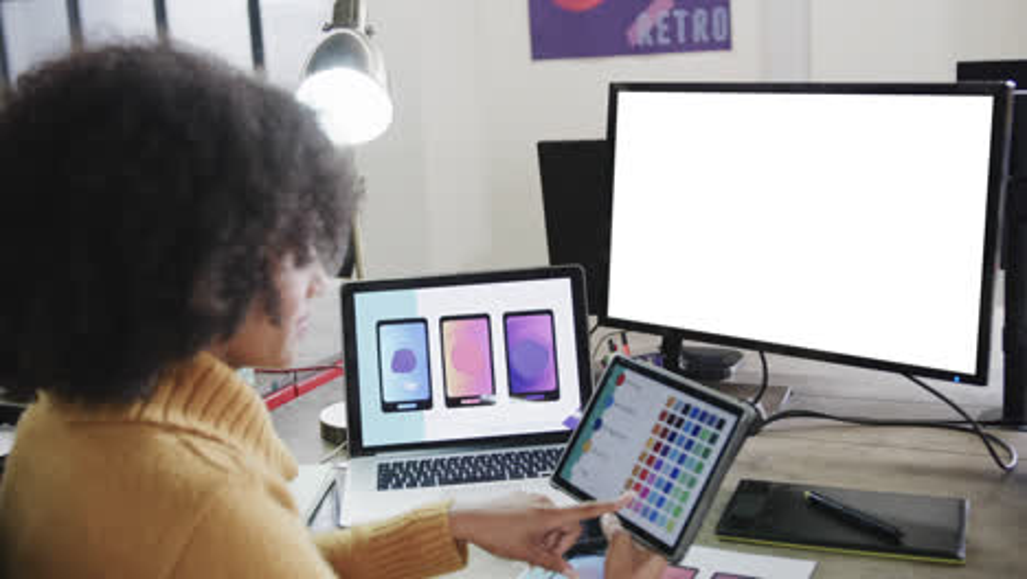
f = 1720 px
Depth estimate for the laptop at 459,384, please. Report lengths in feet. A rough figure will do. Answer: Its depth is about 8 ft.
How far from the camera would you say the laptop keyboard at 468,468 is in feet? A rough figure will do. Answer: About 8 ft from the camera.
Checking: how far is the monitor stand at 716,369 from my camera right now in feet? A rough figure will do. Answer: 9 ft, roughly.
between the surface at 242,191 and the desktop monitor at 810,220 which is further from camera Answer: That's the desktop monitor at 810,220.
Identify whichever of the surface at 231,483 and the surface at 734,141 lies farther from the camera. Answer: The surface at 734,141.
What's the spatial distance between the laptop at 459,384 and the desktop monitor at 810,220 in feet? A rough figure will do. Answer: That's roughly 2 ft.
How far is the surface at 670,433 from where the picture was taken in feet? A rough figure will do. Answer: Roughly 7 ft from the viewpoint.
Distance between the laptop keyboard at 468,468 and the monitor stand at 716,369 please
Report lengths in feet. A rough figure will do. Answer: About 2 ft, straight-line.
